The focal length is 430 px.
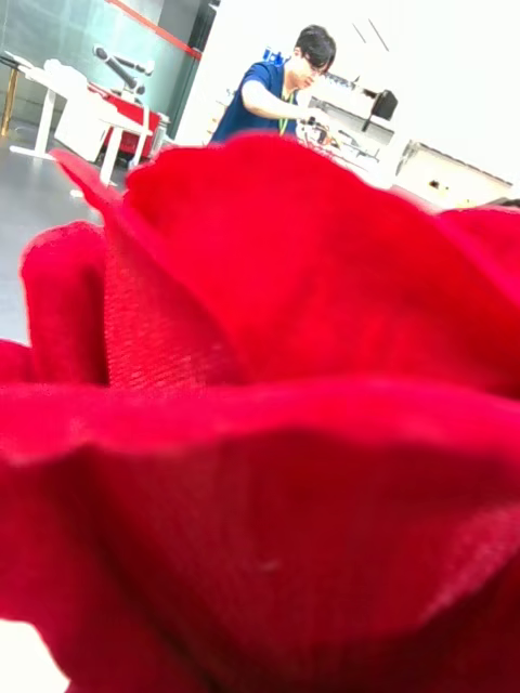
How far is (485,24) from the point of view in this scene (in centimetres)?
407.5

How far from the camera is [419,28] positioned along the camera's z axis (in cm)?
429.5

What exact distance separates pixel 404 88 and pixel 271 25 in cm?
156.0

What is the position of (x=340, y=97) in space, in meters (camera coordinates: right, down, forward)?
(0.900, -2.702, 4.562)

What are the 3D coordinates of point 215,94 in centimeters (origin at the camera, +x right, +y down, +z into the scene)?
(-49.1, -292.0, 486.9)

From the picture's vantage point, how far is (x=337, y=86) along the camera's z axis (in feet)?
14.84

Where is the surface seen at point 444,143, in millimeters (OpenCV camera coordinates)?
(1982, -2162, 4463)

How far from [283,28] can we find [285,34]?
5.7 centimetres

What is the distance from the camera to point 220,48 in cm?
469.8

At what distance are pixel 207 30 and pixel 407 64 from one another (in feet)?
7.37

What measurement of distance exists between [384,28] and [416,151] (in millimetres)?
1277

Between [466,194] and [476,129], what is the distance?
0.64 meters

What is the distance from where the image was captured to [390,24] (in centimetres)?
438.3

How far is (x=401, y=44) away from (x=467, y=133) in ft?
3.81

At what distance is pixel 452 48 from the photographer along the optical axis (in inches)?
166.21

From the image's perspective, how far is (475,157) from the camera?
438.0 centimetres

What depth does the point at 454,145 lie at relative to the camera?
174.58 inches

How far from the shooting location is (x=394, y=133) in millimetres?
4592
